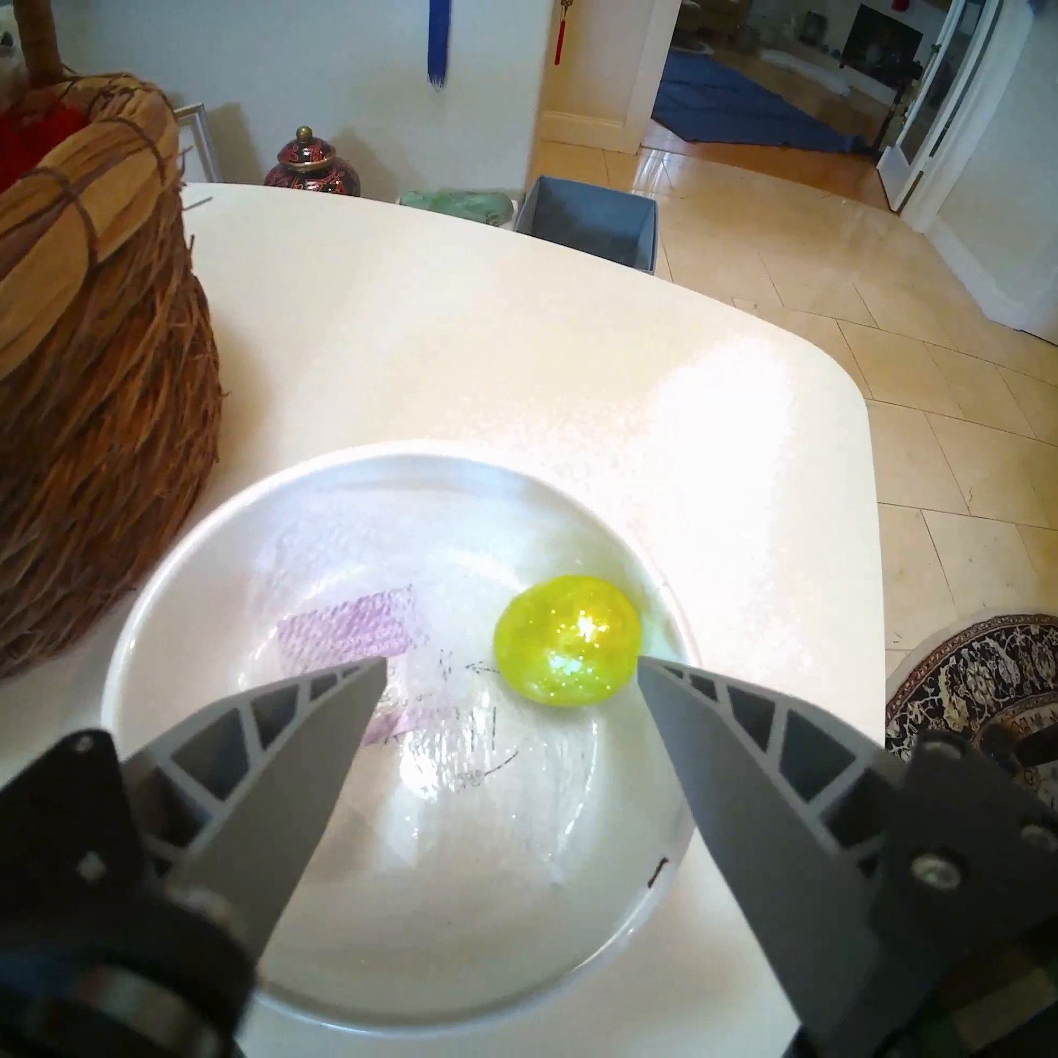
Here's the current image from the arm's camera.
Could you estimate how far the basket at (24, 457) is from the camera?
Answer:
approximately 10.2 centimeters
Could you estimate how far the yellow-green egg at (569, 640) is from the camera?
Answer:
approximately 12.9 centimeters
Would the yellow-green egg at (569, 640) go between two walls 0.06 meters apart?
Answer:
yes
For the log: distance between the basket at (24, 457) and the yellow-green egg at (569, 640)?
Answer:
approximately 13.6 centimeters
